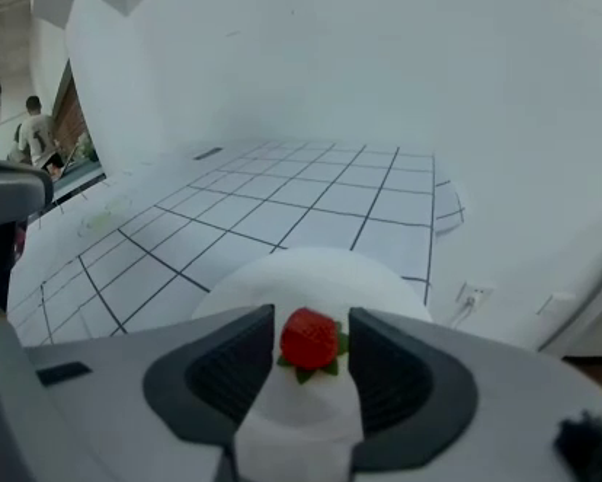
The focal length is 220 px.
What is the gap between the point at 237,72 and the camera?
1.420 feet

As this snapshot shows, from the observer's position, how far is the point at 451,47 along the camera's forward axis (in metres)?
0.221

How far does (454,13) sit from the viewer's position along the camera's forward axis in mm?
181

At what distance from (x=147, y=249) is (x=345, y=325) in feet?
0.744

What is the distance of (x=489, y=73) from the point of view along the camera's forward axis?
0.713 feet

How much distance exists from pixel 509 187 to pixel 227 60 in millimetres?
706

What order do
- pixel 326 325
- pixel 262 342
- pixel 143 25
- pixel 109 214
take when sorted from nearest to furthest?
pixel 262 342
pixel 326 325
pixel 109 214
pixel 143 25

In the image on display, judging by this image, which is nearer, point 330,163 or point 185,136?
point 330,163

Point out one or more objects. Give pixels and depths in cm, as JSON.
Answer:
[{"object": "red strawberry", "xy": [308, 341], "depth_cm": 11.9}, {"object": "white plate", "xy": [279, 270], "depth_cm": 17.4}]

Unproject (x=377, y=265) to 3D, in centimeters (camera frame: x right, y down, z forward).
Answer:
(5.8, 2.0, 16.5)

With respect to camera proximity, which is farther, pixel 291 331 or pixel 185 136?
pixel 185 136

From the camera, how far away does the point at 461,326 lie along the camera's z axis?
617 millimetres

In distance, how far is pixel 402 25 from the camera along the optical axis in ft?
0.764

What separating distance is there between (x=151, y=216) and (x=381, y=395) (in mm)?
342

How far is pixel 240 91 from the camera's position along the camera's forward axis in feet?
1.529

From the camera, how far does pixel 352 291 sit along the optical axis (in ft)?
0.503

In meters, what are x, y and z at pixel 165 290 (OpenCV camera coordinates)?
(-0.120, 0.048, 0.182)

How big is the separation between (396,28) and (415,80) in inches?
3.87
